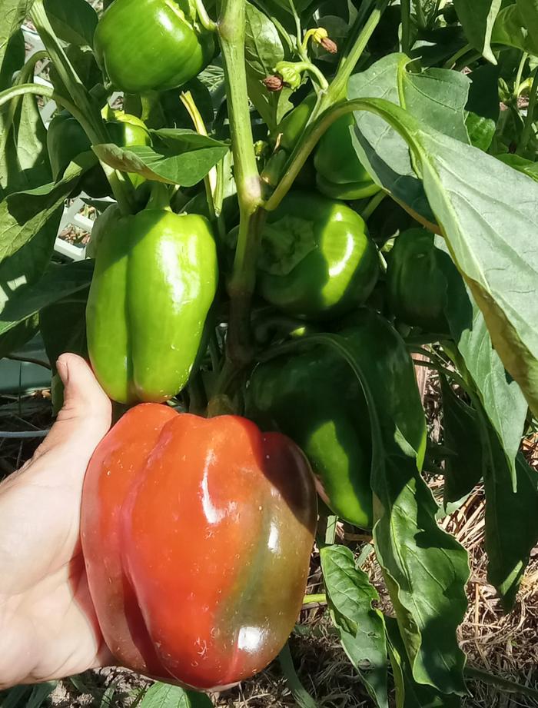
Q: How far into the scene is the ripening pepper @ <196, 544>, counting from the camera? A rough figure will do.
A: roughly 49 centimetres
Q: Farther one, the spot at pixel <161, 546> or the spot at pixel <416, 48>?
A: the spot at pixel <416, 48>
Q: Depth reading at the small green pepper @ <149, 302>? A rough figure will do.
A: roughly 50 centimetres
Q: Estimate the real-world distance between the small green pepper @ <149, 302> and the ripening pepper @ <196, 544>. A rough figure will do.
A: roughly 11 centimetres
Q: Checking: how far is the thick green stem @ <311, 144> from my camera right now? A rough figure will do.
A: roughly 47 centimetres
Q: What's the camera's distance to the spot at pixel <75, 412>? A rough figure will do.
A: roughly 54 centimetres
